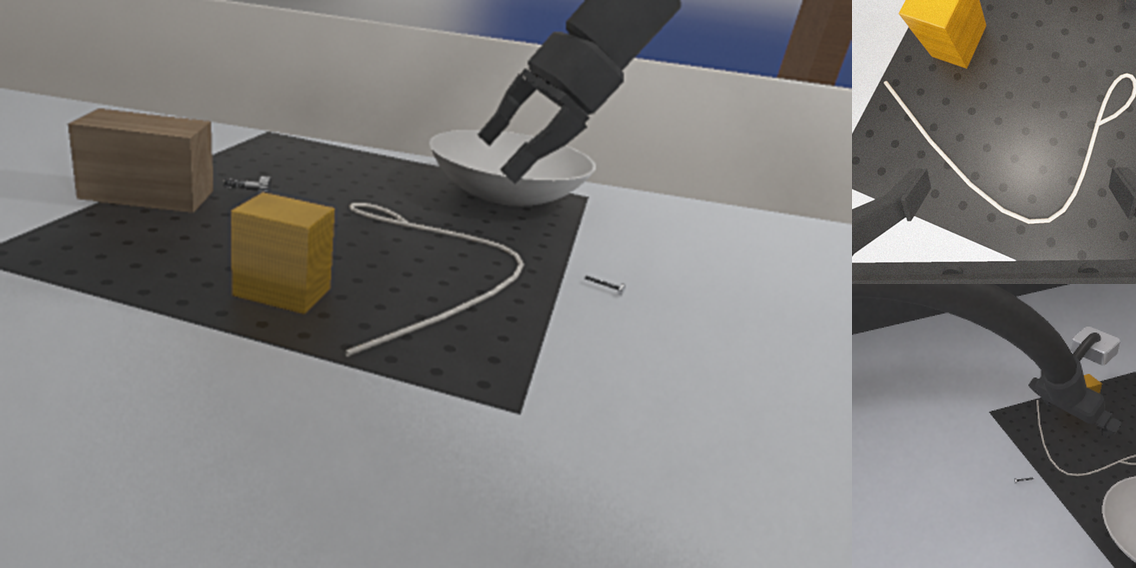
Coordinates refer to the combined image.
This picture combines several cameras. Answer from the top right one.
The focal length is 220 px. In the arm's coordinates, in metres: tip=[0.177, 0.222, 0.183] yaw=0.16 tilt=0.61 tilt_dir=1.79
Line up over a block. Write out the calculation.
Block: at (946, 27)
Spot straight below the gripper: (1024, 179)
Gap right in the picture ≈ -0.058 m
Gap up in the picture ≈ 0.116 m
Picture right, in the arm's axes = (cos(yaw), sin(yaw)) = (cos(0.16), sin(0.16)) = (0.987, 0.159)
Picture up, in the arm's axes = (-sin(yaw), cos(yaw)) = (-0.159, 0.987)
Move = gap right * picture right + gap up * picture up = -0.058 * (0.987, 0.159) + 0.116 * (-0.159, 0.987) = (-0.076, 0.105) m
Goal = tip + move = (0.177, 0.222) + (-0.076, 0.105) = (0.101, 0.327) m
Distance to move = sqrt((-0.076)^2 + 0.105^2) = 0.130 m
Lined up before the move (within 0.02 m)? 0.130 >= 0.02, so no
